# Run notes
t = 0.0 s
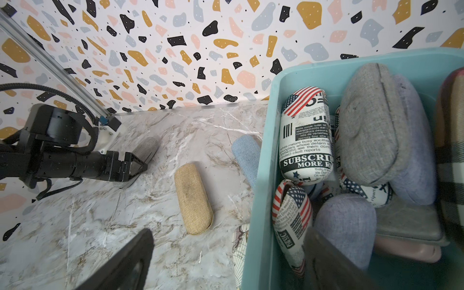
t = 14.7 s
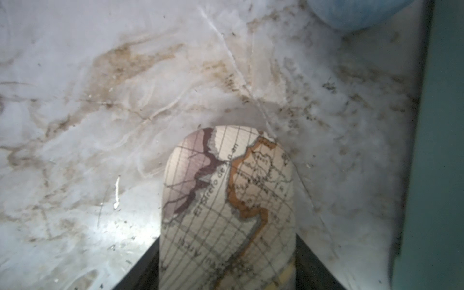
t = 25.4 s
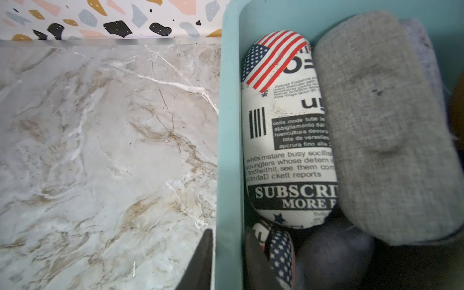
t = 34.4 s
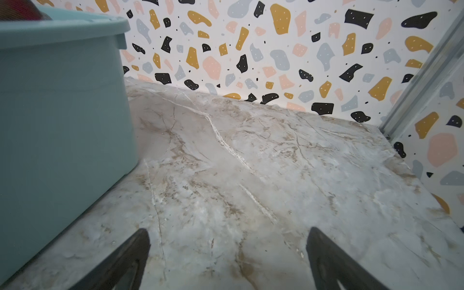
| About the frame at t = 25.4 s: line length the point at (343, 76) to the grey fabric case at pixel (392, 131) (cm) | 4.9 |
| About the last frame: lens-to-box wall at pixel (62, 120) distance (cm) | 14.0 |
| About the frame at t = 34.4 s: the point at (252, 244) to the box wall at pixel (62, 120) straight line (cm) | 21.3 |
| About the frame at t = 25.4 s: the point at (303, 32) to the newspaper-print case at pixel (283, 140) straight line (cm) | 11.7 |
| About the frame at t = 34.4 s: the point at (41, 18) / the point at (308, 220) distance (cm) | 31.0 |
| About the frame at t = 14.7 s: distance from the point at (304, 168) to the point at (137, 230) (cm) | 10.9 |
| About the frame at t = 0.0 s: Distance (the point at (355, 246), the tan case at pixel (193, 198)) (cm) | 26.6 |
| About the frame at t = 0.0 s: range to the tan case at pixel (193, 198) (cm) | 33.8 |
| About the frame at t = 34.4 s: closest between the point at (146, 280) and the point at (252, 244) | point at (146, 280) |
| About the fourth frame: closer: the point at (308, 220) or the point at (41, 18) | point at (41, 18) |
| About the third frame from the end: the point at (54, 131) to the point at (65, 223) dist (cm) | 5.4 |
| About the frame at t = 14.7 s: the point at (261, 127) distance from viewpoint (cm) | 9.9 |
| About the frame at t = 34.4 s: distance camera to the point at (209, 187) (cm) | 23.3 |
